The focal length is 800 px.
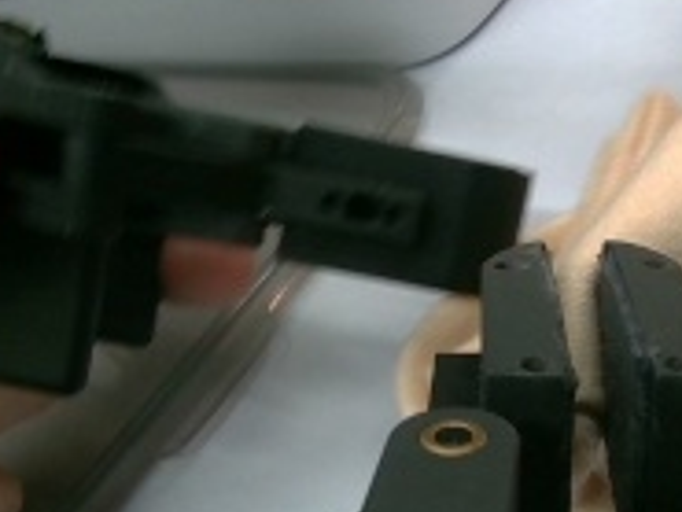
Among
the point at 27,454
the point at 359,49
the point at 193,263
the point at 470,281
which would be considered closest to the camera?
the point at 470,281

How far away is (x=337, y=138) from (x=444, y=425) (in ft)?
0.23

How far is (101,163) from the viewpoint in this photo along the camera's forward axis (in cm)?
12.0

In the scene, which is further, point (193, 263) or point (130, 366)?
point (130, 366)

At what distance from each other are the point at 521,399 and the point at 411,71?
217mm

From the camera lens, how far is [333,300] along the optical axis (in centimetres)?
20.8

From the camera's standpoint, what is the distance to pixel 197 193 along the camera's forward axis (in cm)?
12.4

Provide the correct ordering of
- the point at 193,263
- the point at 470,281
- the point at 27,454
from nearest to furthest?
the point at 470,281
the point at 193,263
the point at 27,454

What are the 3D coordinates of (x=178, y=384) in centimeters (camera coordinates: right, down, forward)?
(-3.8, 3.1, 20.6)

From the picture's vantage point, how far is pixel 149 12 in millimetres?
340

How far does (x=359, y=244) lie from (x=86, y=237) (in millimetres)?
40

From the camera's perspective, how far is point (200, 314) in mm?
224

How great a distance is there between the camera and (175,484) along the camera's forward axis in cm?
18.9

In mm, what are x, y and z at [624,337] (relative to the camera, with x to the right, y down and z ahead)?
(28, 8, 76)

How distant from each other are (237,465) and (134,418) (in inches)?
1.38

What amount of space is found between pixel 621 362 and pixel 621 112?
14.3 centimetres

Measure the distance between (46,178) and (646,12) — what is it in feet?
0.59

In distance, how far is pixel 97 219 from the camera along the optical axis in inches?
4.80

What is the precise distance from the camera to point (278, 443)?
18.2cm

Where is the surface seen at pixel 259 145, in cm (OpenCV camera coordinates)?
(-1.2, -1.7, 12.7)

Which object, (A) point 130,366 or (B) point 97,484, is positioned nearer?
(B) point 97,484

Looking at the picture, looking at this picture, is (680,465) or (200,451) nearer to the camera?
(680,465)

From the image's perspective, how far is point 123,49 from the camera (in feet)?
1.25
